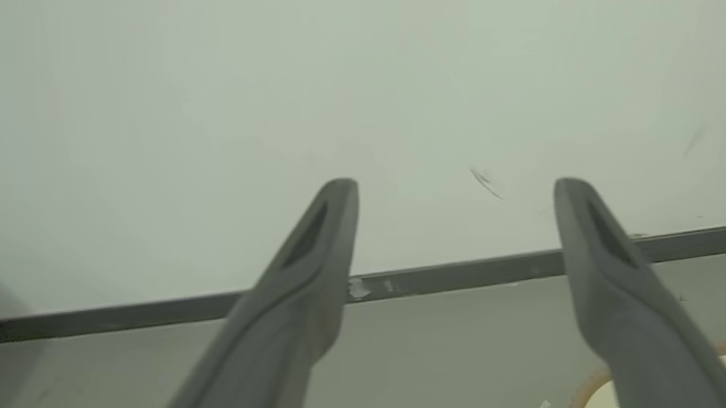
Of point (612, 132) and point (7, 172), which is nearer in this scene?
point (612, 132)

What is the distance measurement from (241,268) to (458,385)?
33.7 centimetres

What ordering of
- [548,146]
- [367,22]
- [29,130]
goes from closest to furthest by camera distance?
1. [367,22]
2. [548,146]
3. [29,130]

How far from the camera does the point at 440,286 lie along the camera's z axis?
0.76 metres

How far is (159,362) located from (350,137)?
1.364 ft

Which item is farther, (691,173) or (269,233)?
(269,233)

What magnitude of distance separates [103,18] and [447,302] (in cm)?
52.6

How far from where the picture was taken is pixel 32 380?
0.84 m

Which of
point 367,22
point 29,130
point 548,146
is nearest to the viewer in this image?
point 367,22

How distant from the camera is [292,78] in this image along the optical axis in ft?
1.98

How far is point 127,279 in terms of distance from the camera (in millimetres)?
848

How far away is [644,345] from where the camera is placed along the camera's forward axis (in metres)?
0.07

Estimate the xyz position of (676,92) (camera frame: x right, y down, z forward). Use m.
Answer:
(0.342, -0.118, 0.534)

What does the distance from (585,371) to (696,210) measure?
0.25 metres

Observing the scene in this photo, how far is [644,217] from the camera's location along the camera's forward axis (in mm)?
650

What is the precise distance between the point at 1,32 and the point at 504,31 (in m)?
0.54

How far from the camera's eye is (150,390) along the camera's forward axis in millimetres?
770

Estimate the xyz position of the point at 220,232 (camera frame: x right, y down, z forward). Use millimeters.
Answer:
(-181, 34, 766)

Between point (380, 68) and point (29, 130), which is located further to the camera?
point (29, 130)

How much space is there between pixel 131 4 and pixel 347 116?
0.25 m

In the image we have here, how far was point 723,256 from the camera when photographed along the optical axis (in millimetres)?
654

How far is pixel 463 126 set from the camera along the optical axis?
606 mm

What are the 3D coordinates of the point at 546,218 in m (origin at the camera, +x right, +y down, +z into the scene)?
(0.234, 0.022, 0.675)
